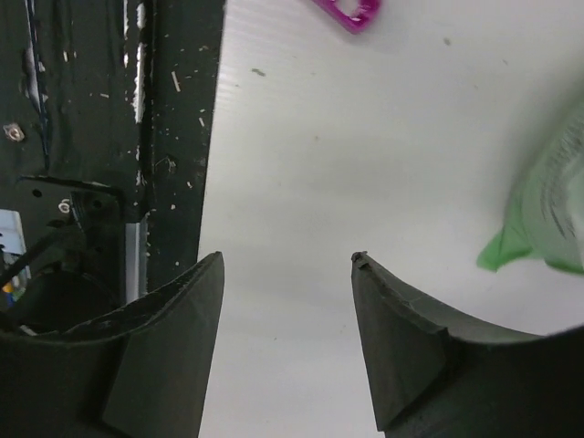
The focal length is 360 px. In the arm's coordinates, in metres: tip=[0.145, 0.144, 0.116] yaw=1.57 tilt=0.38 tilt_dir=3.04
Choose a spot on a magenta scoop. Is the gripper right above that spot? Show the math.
Magenta scoop: pixel (356, 23)
Going straight down, the gripper lands at: (282, 164)
Offset right in the picture ≈ 0.042 m
Offset up in the picture ≈ 0.087 m
Picture right, in the arm's axes = (cos(yaw), sin(yaw)) = (cos(1.57), sin(1.57)) = (0.001, 1.000)
Picture up, in the arm's axes = (-sin(yaw), cos(yaw)) = (-1.000, 0.001)
Move = offset right × picture right + offset up × picture up = 0.042 × (0.001, 1.000) + 0.087 × (-1.000, 0.001) = (-0.087, 0.042) m
New position = tip + move = (0.145, 0.144) + (-0.087, 0.042) = (0.058, 0.186) m
Length of the move = √((-0.087)² + 0.042²) = 0.097 m
Lined up (within 0.02 m)? 0.097 ≥ 0.02, so no
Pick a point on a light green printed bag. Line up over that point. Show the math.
Light green printed bag: pixel (544, 216)
Going straight down, the gripper lands at: (282, 164)
Offset right in the picture ≈ 0.151 m
Offset up in the picture ≈ -0.011 m
Picture right, in the arm's axes = (cos(yaw), sin(yaw)) = (cos(1.57), sin(1.57)) = (0.001, 1.000)
Picture up, in the arm's axes = (-sin(yaw), cos(yaw)) = (-1.000, 0.001)
Move = offset right × picture right + offset up × picture up = 0.151 × (0.001, 1.000) + (-0.011) × (-1.000, 0.001) = (0.011, 0.151) m
New position = tip + move = (0.145, 0.144) + (0.011, 0.151) = (0.156, 0.295) m
Length of the move = √(0.011² + 0.151²) = 0.151 m
Already lined up (within 0.02 m)? 0.151 ≥ 0.02, so no
